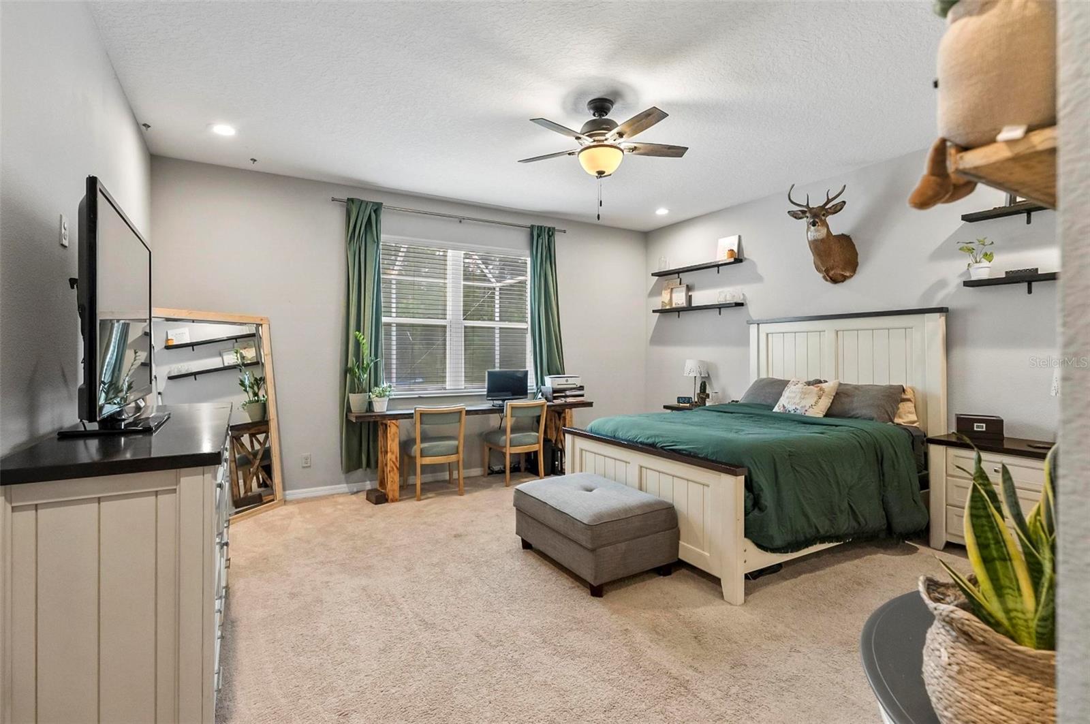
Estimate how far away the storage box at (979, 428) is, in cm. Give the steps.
Edge pixels: (955, 426), (1004, 428)
Real span ≈ 33.4 cm
Apparent span = √((1004 - 955)² + (428 - 426)²) = 49 px
Focal length ≈ 480 px
Distance from the camera = focal length · real span / apparent span = 480 · 33.4 / 49 = 327.2 cm
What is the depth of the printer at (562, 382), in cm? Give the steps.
Edge pixels: (544, 382), (581, 380)
Real span ≈ 40.9 cm
Apparent span = √((581 - 544)² + (382 - 380)²) = 37 px
Distance from the camera = focal length · real span / apparent span = 480 · 40.9 / 37 = 530.6 cm
